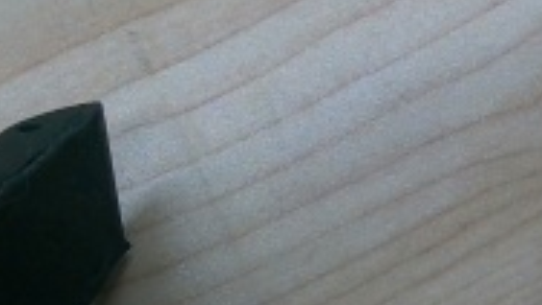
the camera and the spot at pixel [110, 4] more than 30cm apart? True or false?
False
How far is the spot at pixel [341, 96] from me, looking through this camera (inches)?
Roughly 4.2in
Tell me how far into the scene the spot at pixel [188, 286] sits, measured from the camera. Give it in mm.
Roughly 97mm
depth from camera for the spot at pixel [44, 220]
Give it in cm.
Roughly 7.6cm
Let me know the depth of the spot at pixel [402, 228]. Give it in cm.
Roughly 9.7cm
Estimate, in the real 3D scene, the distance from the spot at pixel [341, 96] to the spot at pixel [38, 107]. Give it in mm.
Roughly 51mm
